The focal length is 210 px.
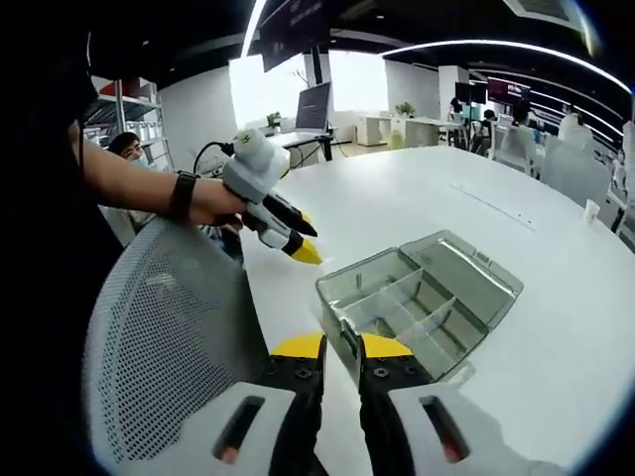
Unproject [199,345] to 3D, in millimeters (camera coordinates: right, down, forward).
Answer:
(-137, 107, 160)

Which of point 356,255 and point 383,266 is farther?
point 356,255

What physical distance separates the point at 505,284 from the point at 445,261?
98 millimetres

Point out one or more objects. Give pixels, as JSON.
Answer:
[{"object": "clear compartment box", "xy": [423, 303]}, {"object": "thin clear divider", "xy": [348, 343]}]

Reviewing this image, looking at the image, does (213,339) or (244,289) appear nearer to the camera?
(213,339)

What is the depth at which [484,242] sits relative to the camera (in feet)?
1.053

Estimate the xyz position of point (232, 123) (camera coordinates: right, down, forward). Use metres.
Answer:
(-2.118, -2.437, 3.491)

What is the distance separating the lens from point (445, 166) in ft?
2.333

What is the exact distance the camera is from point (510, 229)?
343mm

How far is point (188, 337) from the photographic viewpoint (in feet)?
0.506

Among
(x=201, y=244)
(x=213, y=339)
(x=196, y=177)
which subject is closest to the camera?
(x=213, y=339)

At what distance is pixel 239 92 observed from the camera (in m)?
3.216

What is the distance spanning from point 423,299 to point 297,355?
0.206m

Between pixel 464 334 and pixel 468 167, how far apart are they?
79.8 cm

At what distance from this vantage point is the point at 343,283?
250mm

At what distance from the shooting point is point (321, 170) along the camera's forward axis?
74.2cm

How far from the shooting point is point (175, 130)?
9.781 ft

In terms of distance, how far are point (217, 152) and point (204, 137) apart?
0.469 m
